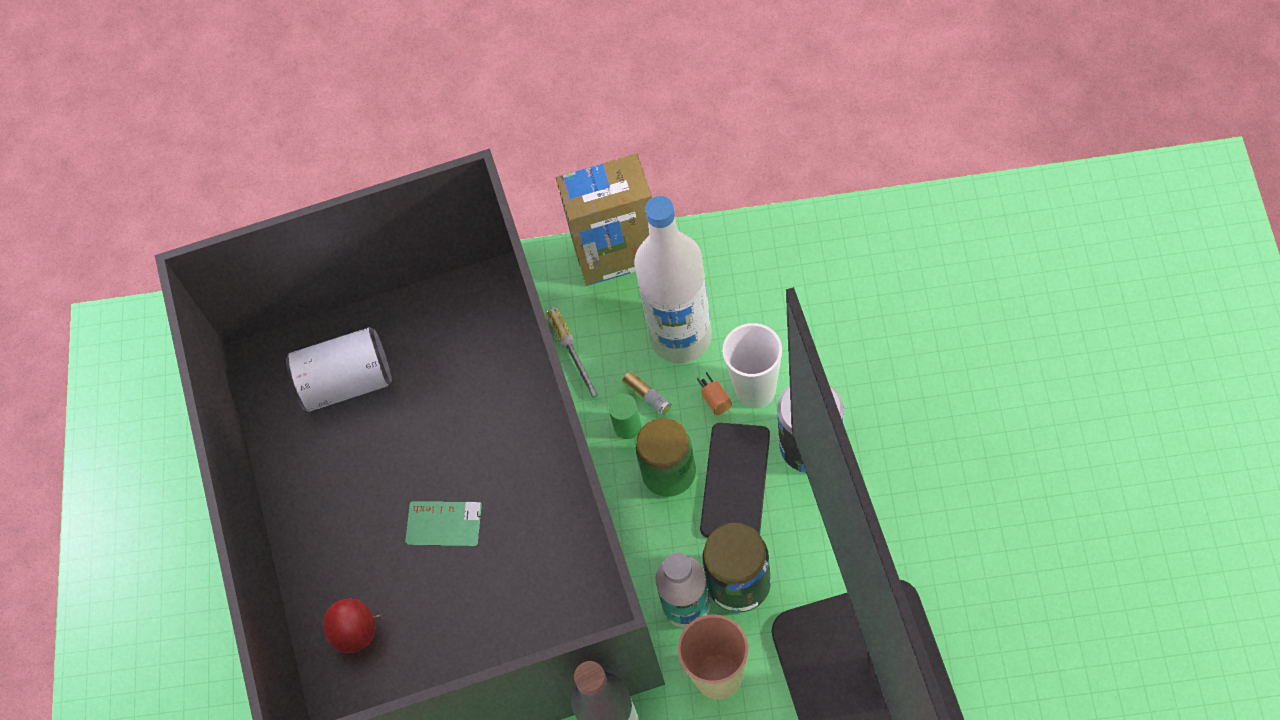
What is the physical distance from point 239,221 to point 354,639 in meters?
1.300

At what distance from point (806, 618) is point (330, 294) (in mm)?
707

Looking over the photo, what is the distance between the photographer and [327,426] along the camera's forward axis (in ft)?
6.767

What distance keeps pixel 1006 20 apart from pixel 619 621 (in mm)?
1580

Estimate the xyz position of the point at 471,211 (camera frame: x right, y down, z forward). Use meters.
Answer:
(-0.202, -0.178, 2.038)

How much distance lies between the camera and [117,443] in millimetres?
2084

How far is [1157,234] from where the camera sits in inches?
81.55

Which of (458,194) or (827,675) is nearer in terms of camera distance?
(827,675)

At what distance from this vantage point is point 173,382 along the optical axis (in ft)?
6.933

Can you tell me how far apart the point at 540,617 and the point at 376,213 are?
1.654ft

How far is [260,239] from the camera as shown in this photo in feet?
6.415

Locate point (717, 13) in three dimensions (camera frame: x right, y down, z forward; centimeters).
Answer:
(14.1, -63.0, 309.7)

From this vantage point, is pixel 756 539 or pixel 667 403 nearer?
pixel 756 539

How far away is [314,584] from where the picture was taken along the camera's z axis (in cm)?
197.5

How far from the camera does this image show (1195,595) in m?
1.873

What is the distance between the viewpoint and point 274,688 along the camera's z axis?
1782mm
